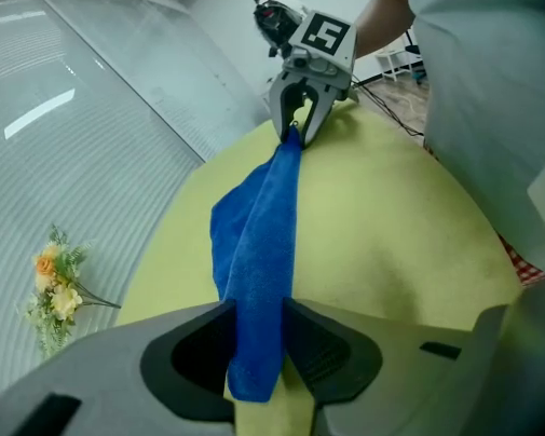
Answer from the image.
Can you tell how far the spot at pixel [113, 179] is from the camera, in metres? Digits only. 0.356
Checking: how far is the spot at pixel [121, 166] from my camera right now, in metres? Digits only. 0.383
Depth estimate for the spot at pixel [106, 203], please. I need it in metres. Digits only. 0.324
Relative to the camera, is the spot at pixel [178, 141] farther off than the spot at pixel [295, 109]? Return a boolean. true
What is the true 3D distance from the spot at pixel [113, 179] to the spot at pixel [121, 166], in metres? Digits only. 0.056
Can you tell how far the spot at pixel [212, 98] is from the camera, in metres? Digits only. 1.010
